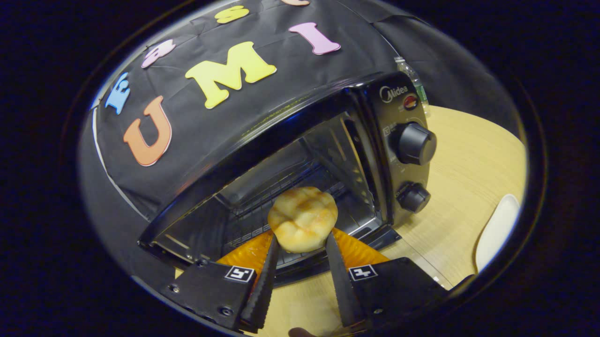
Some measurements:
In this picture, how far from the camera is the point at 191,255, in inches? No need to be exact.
5

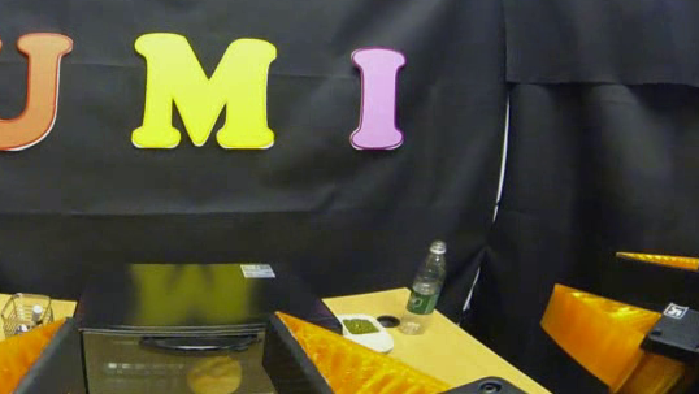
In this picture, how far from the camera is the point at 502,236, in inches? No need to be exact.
46

